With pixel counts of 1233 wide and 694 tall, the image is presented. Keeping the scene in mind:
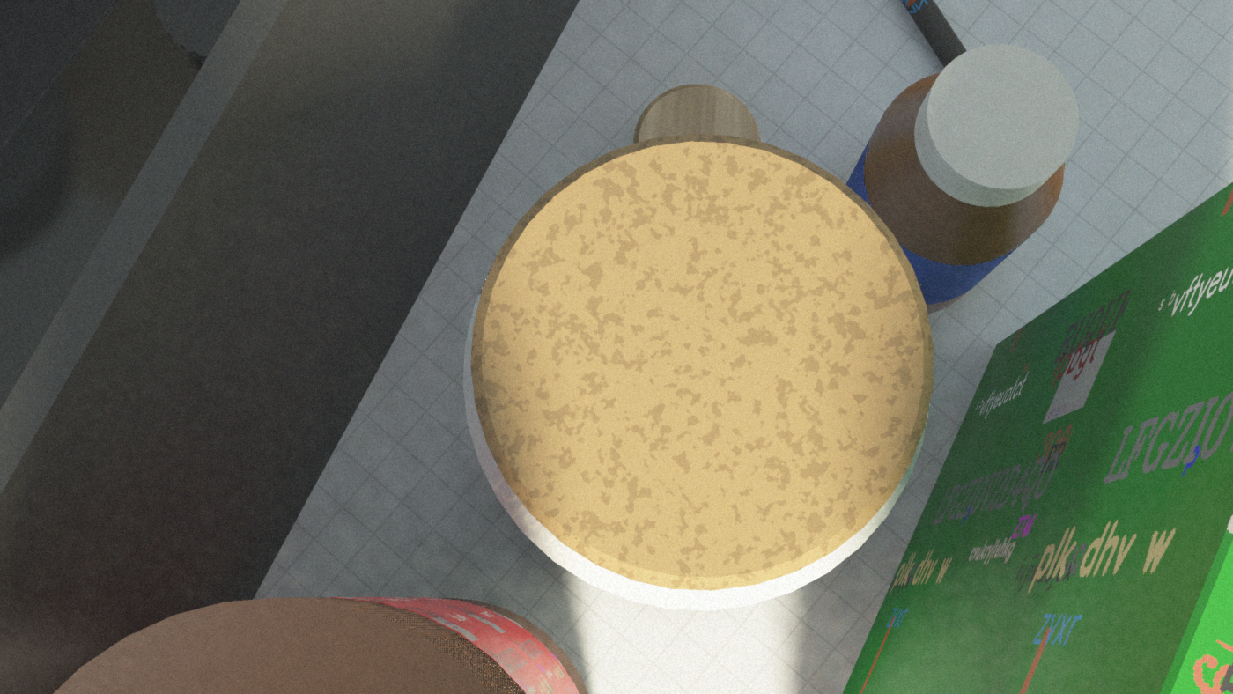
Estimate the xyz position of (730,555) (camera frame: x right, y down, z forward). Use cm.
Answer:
(1.8, 3.3, 22.9)

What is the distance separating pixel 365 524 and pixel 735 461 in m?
0.165

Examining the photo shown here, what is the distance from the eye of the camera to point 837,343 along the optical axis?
0.235 m

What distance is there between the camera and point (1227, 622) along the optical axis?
6.42 inches

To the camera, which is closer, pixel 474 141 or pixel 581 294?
pixel 581 294

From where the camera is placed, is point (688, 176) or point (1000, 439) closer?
point (688, 176)

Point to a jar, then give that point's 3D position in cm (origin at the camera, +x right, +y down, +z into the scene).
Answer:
(698,372), at (1.3, 0.4, 23.4)

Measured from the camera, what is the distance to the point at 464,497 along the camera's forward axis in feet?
1.219

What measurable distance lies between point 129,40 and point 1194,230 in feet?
0.895

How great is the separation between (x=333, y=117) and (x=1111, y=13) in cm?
23.5

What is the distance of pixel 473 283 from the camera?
381 millimetres

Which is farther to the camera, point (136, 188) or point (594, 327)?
point (594, 327)

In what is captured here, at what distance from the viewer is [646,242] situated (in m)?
0.238

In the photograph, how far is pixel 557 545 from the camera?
0.247 metres

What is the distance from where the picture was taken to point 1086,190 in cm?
38.4

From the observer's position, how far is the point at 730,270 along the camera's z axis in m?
0.237

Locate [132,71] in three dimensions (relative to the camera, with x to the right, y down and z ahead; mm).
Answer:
(-127, -72, 380)

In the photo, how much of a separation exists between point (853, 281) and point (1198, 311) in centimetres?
5.3
